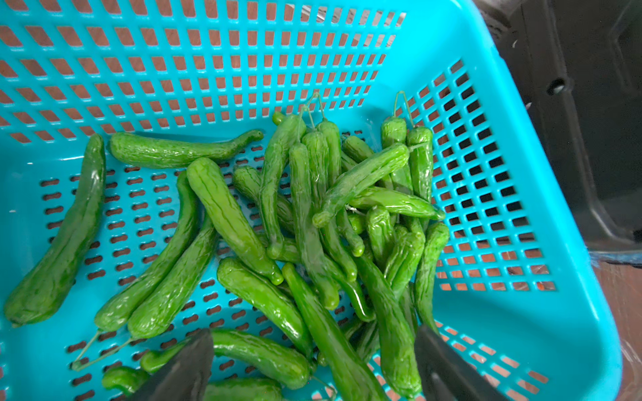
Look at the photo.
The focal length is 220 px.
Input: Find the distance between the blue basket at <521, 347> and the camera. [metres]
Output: The camera is 0.148 m from the blue basket at <521, 347>.
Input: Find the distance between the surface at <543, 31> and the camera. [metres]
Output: The camera is 0.175 m from the surface at <543, 31>.
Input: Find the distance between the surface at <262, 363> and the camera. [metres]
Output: The camera is 0.143 m from the surface at <262, 363>.
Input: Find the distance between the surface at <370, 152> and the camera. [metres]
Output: The camera is 0.195 m from the surface at <370, 152>.
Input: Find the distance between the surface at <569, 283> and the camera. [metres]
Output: The camera is 0.138 m from the surface at <569, 283>.
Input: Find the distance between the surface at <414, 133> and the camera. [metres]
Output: The camera is 0.180 m from the surface at <414, 133>.
